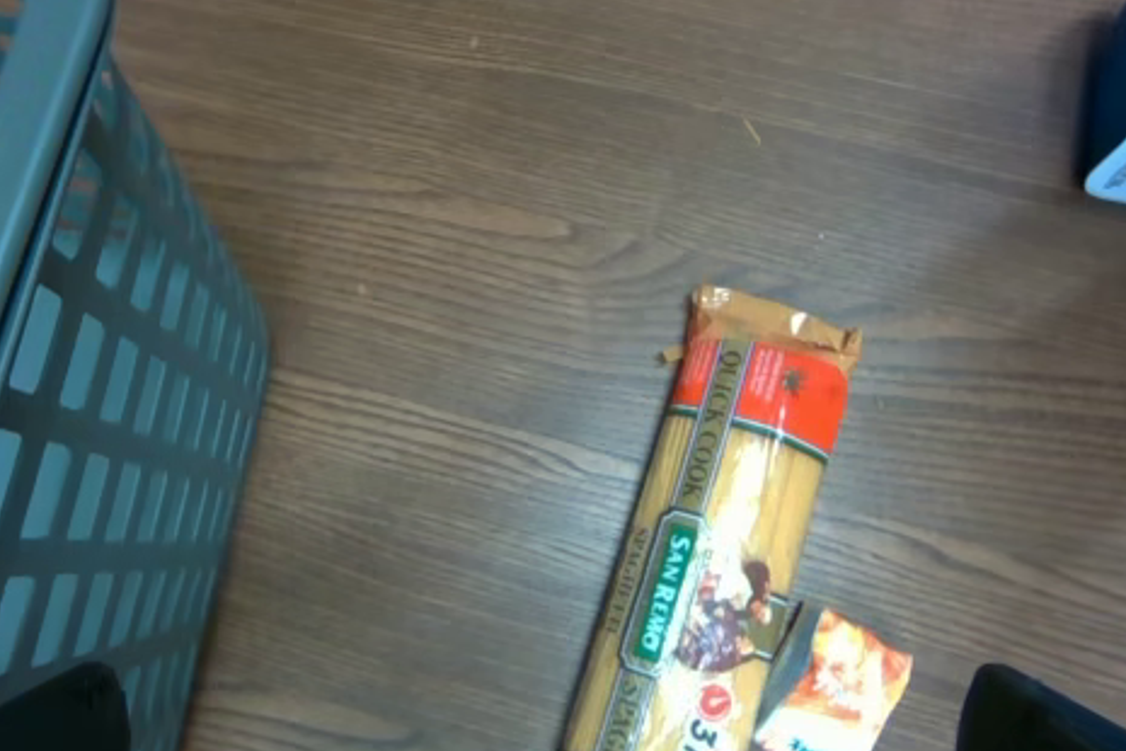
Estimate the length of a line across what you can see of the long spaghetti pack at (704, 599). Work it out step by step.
Physical size ≈ 8.5 cm
Edges: (616, 572), (785, 624)
Apparent size = √((785 - 616)² + (624 - 572)²) = 177 px
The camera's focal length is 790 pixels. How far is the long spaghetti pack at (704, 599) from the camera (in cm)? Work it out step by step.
Depth = focal length · physical size / apparent size = 790 · 8.5 / 177 = 37.9 cm
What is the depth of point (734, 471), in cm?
38.4
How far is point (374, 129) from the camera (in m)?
0.45
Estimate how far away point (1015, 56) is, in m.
0.46
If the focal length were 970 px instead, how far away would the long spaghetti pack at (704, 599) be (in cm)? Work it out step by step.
Depth = focal length · physical size / apparent size = 970 · 8.5 / 177 = 46.6 cm
